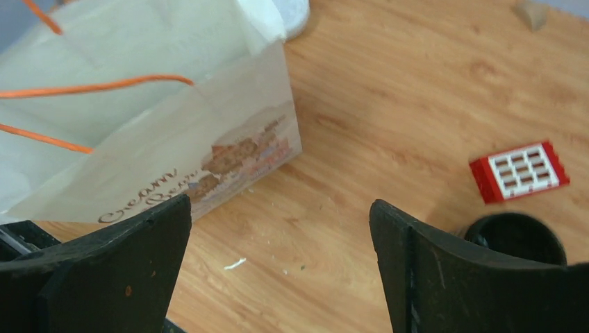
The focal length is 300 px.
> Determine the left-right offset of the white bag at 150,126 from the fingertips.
left: 87 millimetres
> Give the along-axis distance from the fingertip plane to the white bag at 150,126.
around 63 millimetres
